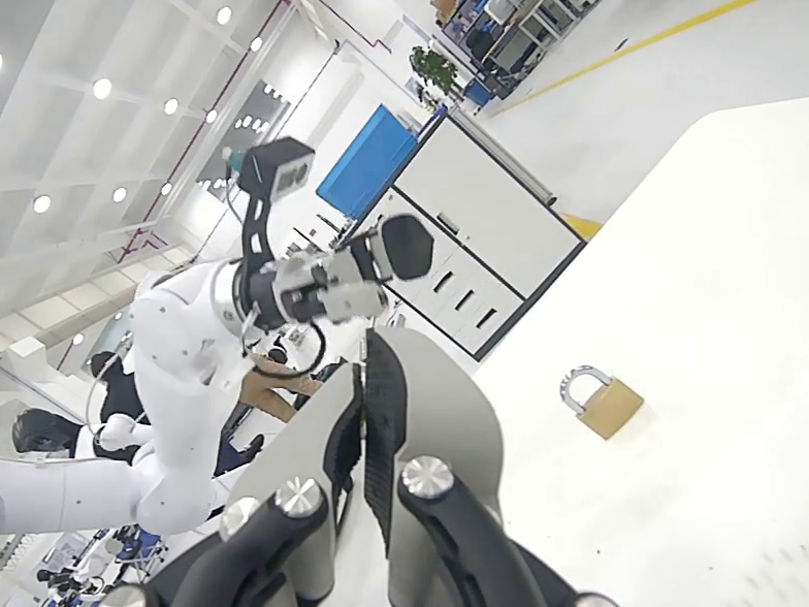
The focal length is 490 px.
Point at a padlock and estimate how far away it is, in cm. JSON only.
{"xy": [614, 403], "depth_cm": 38.6}
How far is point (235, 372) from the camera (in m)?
0.507
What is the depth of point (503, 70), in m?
5.887
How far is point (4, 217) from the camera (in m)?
4.363
